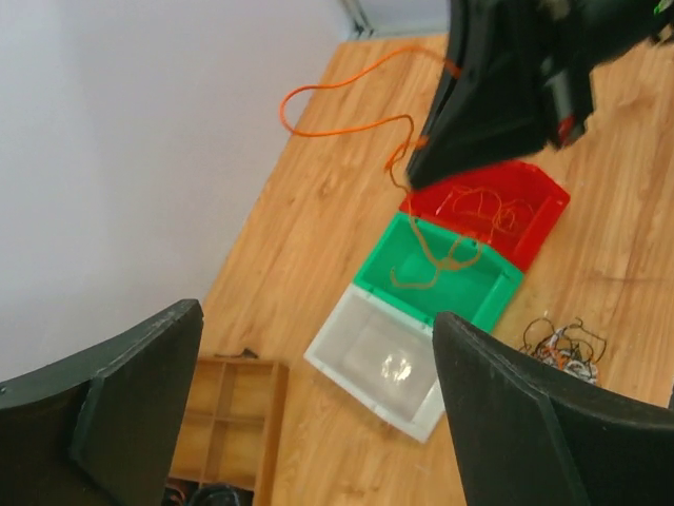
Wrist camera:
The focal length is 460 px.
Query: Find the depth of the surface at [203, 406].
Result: Somewhere near 70.6 cm.
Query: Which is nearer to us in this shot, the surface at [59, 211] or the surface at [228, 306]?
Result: The closer one is the surface at [59, 211].
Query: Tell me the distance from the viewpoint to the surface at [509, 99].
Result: 24.4 cm, roughly.
